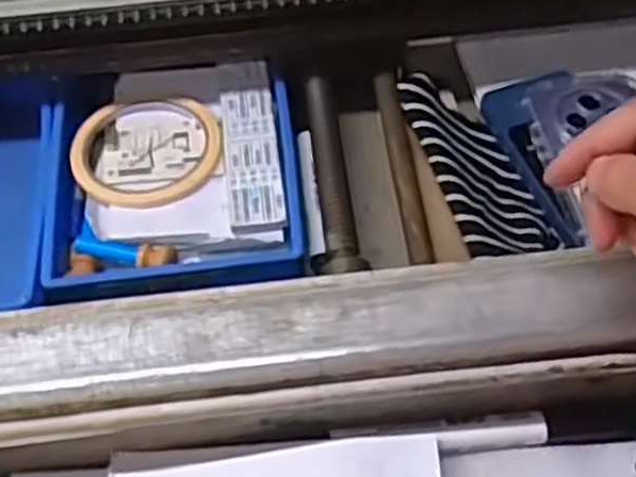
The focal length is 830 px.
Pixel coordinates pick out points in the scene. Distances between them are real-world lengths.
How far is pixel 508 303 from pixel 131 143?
11.56 inches

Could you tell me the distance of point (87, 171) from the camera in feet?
1.737

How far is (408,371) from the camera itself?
1.137ft

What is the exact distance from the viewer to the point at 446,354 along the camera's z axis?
347 mm

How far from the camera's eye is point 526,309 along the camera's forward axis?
1.161 feet

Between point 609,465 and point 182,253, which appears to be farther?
point 182,253

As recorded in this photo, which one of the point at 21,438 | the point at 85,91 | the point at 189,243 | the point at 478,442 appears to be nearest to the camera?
the point at 21,438

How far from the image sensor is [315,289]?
36.8 centimetres

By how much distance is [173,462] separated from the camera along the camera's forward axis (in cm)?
37.0

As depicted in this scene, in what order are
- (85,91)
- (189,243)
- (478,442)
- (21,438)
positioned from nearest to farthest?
(21,438)
(478,442)
(189,243)
(85,91)

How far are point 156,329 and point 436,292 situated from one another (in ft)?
0.402

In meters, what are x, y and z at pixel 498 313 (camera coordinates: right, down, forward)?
(0.077, 0.032, 0.353)

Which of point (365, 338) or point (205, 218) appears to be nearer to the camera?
point (365, 338)

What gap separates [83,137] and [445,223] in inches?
9.55

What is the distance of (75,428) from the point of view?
0.341 metres

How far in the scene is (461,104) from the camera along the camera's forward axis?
596mm

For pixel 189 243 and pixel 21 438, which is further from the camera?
pixel 189 243

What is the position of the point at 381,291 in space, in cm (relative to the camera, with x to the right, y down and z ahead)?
(2.8, 2.3, 36.2)

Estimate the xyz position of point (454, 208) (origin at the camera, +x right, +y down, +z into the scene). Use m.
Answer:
(0.082, -0.018, 0.497)

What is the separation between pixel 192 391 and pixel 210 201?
188mm

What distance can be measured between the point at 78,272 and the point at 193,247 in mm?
69

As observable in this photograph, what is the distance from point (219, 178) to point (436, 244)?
14.2 centimetres

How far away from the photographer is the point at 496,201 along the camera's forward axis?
0.511 metres
